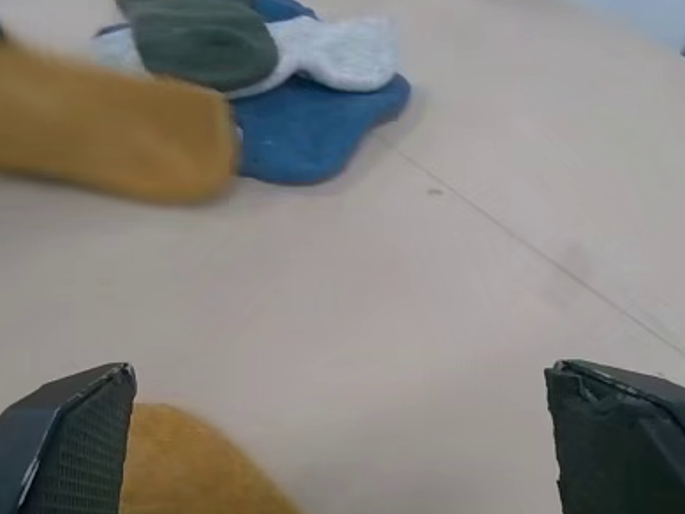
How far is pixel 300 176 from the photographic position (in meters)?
0.32

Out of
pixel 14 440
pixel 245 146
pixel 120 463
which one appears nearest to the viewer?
pixel 14 440

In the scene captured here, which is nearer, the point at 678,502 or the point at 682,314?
the point at 678,502

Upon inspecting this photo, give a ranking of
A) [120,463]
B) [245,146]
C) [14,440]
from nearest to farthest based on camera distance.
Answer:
[14,440] < [120,463] < [245,146]

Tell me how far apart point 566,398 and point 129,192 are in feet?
0.76

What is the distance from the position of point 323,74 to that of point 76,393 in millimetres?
319

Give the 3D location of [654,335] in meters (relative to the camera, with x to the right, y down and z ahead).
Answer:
(0.133, 0.034, 0.309)

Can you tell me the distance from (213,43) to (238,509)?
9.95 inches

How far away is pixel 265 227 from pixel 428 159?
0.12m

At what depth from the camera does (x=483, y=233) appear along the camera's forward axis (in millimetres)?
336

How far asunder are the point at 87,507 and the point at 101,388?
1.7 centimetres

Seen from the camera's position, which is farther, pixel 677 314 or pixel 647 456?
pixel 677 314

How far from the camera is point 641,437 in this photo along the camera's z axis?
2.94 inches

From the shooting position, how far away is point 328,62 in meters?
0.39

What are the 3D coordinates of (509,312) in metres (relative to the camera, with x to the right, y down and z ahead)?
(0.069, 0.023, 0.296)

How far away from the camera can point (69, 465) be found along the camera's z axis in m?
0.07

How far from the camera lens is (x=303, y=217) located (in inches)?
12.20

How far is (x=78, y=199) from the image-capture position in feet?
0.92

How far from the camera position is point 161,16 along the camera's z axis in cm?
38.1

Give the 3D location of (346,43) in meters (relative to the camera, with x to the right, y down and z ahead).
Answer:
(0.001, -0.119, 0.402)

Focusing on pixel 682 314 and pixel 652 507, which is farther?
pixel 682 314

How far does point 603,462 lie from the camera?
0.08 m

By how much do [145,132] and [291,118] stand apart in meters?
0.08
